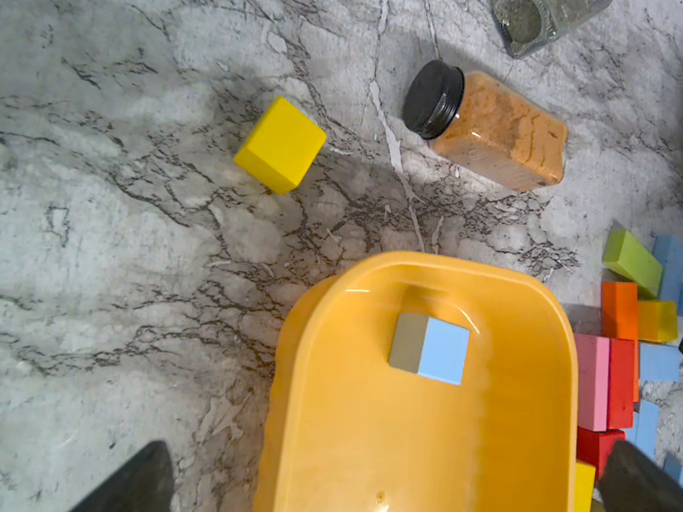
Relative to the gripper, which way, left or right in the camera view, is the yellow wooden cube seen at [659, 314]'s sideways misalignment?
right
Tapping the yellow wooden cube seen at [659, 314] on its right side as the camera sees it: will that move the yellow wooden cube seen at [659, 314] away from the black lid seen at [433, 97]?
no
If this image loads line by line from the bottom up, which of the black lid or the yellow wooden cube seen at [659, 314] appears on screen first?
the yellow wooden cube
